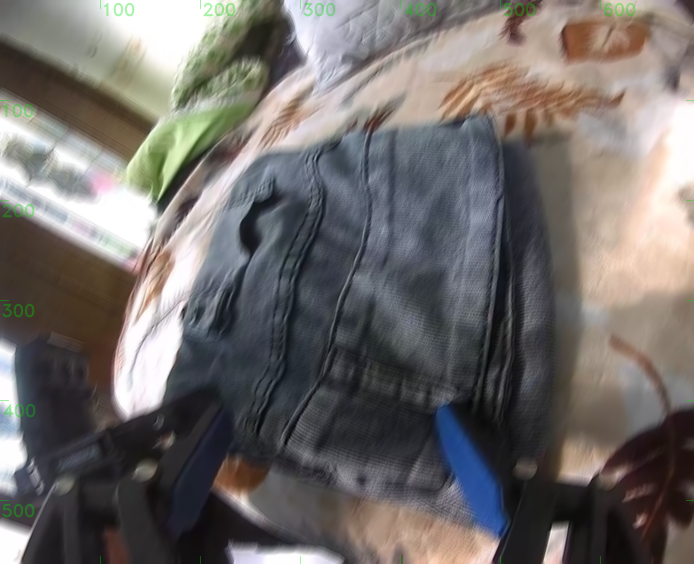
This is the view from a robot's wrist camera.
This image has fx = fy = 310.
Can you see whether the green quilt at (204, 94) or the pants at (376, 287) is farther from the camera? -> the green quilt
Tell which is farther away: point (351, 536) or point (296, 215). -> point (296, 215)
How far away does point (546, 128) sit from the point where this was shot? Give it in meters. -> roughly 0.149 meters
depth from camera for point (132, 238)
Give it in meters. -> roughly 0.932 meters
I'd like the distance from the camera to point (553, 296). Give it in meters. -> roughly 0.104 meters
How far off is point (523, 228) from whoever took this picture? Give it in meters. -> roughly 0.121 meters
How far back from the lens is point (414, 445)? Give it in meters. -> roughly 0.100 meters
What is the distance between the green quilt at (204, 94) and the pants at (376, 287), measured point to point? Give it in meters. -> roughly 0.673 meters
